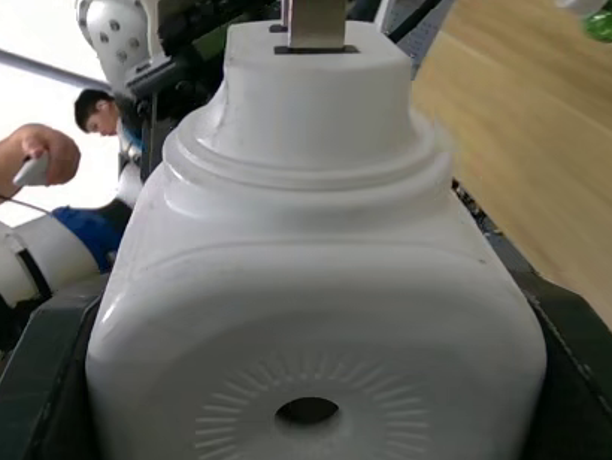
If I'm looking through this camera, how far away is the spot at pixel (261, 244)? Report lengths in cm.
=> 6.5cm
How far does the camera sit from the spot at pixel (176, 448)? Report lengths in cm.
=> 7.3cm
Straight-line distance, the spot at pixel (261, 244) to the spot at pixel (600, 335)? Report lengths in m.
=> 0.043m
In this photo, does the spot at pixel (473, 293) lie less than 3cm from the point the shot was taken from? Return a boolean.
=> false
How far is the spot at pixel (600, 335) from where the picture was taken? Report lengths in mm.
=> 74mm
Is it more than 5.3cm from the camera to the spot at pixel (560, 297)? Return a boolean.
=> true
